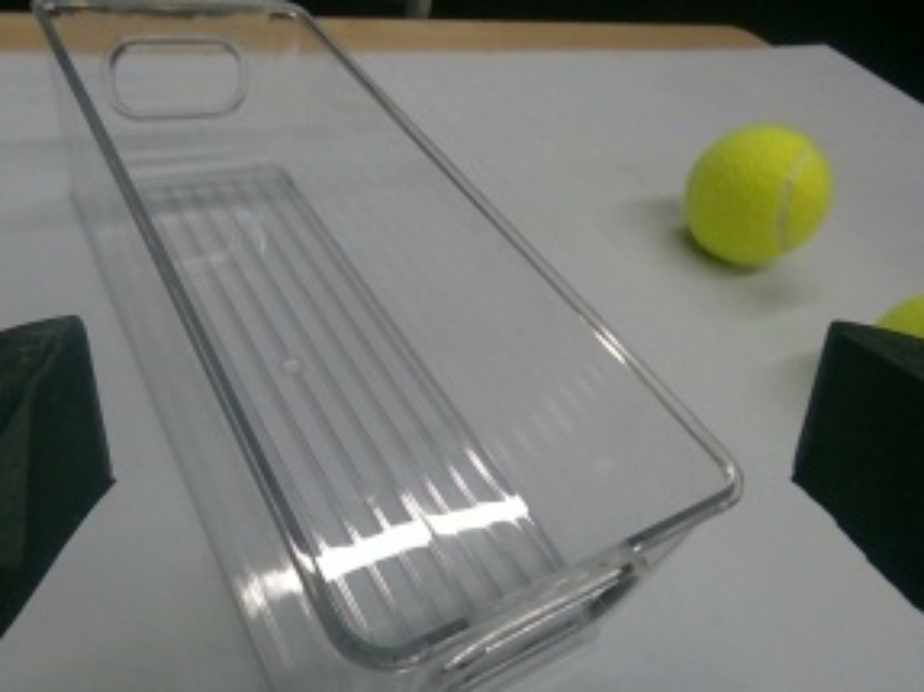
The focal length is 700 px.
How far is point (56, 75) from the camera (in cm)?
22.9
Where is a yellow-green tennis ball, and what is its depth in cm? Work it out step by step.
Pixel: (758, 194)
Edge pixels: (728, 137), (786, 252)
Span in the image = sqrt((786 - 728)^2 + (252 - 137)^2) = 129 px
Physical span: about 6.2 cm
Depth = focal length * physical span / span in the image = 700 * 6.2 / 129 = 33.6 cm
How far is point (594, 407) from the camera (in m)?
0.193
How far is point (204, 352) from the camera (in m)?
0.149
